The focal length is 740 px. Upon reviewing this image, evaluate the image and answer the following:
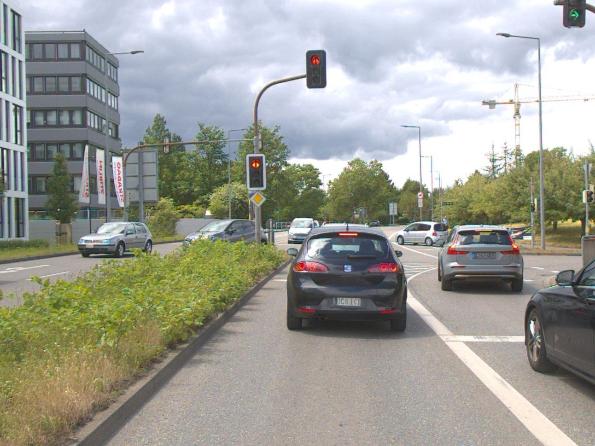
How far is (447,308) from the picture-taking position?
1357 cm

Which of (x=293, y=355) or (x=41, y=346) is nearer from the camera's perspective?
(x=41, y=346)

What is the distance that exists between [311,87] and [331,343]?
15.4m

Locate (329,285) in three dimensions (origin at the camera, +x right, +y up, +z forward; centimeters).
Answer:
(44, -81, 1013)

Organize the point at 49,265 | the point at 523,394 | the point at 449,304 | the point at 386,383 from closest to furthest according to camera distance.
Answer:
the point at 523,394 < the point at 386,383 < the point at 449,304 < the point at 49,265

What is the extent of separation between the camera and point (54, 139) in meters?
79.9

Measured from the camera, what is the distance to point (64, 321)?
27.6ft

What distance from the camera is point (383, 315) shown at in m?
9.99

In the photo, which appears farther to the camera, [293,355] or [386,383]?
[293,355]

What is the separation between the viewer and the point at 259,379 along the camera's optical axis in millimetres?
7361

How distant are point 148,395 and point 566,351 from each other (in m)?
4.92

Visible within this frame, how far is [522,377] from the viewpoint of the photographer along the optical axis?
7347mm

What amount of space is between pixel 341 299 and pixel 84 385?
482 centimetres

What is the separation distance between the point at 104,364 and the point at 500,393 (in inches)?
138

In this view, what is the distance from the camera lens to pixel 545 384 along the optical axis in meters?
7.14

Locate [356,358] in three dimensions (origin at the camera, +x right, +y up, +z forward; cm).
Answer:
(67, -147, 844)

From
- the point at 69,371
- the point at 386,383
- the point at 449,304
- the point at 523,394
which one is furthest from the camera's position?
the point at 449,304

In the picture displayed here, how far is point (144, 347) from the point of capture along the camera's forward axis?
7533mm

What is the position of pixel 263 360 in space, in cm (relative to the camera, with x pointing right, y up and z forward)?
(-38, -148, 843)

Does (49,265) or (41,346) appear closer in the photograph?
(41,346)

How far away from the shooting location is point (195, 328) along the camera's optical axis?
9.33 m

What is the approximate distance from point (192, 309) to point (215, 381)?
1725 millimetres

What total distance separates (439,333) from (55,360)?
18.6 feet
